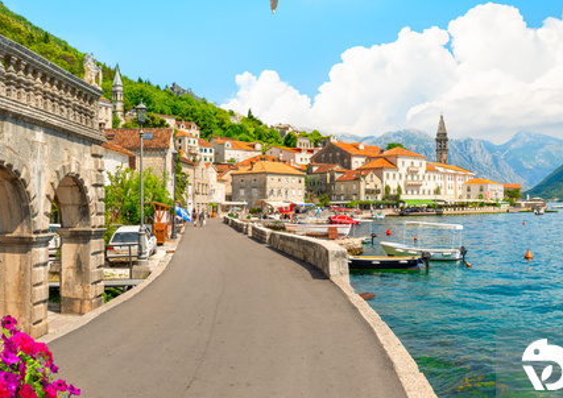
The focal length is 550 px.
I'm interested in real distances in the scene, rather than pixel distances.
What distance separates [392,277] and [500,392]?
2281 cm

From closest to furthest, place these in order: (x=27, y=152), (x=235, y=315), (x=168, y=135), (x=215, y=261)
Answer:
(x=27, y=152), (x=235, y=315), (x=215, y=261), (x=168, y=135)

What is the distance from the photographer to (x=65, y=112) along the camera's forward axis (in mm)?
13133

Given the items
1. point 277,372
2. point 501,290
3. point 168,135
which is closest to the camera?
point 277,372

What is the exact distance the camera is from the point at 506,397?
42.6 ft

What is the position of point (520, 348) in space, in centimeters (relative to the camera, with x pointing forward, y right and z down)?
(1795, 766, 476)

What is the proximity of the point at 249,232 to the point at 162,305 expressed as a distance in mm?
28399

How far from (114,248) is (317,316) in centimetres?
1702

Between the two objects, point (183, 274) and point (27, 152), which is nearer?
point (27, 152)

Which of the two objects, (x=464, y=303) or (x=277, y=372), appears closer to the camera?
(x=277, y=372)

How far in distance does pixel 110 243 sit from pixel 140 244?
6.84 ft

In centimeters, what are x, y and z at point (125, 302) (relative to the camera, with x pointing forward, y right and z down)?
(1566, -435, 286)

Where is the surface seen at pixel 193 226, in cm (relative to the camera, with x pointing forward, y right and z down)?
(6510, -1039, 308)

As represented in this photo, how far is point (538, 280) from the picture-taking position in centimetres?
3568

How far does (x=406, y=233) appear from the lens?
260ft

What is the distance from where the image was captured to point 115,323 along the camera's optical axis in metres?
13.0

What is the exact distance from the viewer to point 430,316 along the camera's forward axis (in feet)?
76.4

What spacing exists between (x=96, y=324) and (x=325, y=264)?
918cm

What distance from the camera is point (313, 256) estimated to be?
22.6m

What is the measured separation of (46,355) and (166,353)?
22.9ft

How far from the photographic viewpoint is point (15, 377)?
3.48 meters

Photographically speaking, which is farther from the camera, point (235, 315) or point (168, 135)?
point (168, 135)

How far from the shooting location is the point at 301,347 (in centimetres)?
1087
